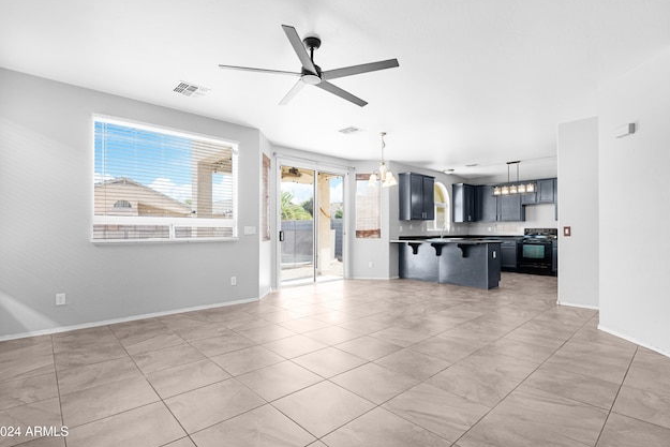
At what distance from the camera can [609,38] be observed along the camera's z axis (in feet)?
8.67

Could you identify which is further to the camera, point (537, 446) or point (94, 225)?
point (94, 225)

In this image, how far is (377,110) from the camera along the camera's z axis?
429cm

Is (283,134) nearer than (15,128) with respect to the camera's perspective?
No

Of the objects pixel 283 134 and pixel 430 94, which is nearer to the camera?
pixel 430 94

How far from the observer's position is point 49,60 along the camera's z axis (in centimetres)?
301

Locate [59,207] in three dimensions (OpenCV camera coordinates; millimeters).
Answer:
(-2923, -172, 3435)

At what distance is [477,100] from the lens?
393 cm

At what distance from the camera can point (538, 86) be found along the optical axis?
3.54 m

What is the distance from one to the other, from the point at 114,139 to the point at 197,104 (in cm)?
104

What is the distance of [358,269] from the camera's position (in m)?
7.27

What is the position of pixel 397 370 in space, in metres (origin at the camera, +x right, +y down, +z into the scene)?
(0.48, 1.12, 2.48)

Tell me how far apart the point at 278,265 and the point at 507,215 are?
6854 mm

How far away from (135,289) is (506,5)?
4570 millimetres

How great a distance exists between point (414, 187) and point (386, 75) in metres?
4.44

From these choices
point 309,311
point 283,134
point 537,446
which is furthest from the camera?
point 283,134

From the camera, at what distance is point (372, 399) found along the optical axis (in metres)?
2.06

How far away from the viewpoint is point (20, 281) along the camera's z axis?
10.5 ft

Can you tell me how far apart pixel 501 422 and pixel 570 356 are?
145 cm

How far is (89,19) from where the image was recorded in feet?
7.90

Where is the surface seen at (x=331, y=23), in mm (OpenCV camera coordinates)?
(-24, -1501, 2425)

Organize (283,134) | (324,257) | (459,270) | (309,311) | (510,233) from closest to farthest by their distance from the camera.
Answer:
(309,311) → (283,134) → (459,270) → (324,257) → (510,233)

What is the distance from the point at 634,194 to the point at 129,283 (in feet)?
17.7
